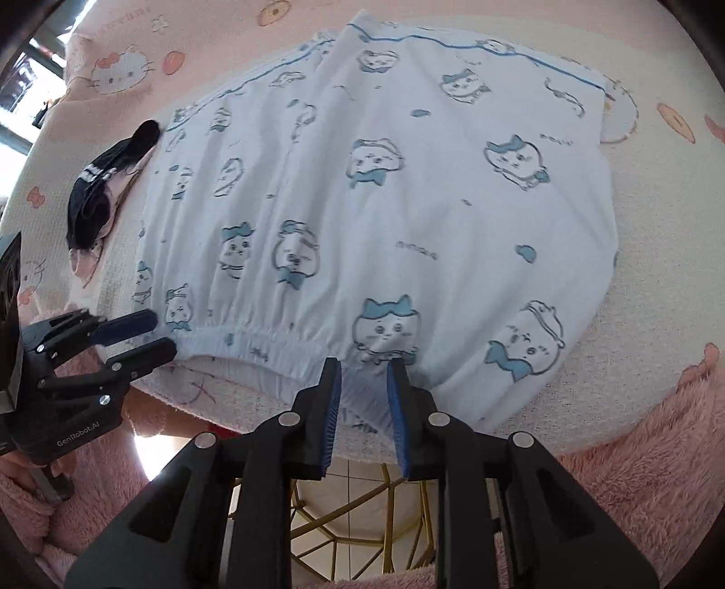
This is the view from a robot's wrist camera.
What's the depth to the point at [328, 176]?
Maybe 16.3 centimetres.

What's the depth to the point at [403, 238]?
Maybe 14.1 centimetres.

What's the depth to the point at [430, 173]?
Maybe 14.6 centimetres.

What's the depth to the point at [390, 268]?
Maybe 14.1 centimetres.

What's the depth to the point at [310, 146]?
Maybe 17.0 centimetres.

What's the depth to the point at [501, 416]?
Maybe 12.1 centimetres.

Camera-to-point at [359, 81] range?
Looks like 17.9 centimetres.

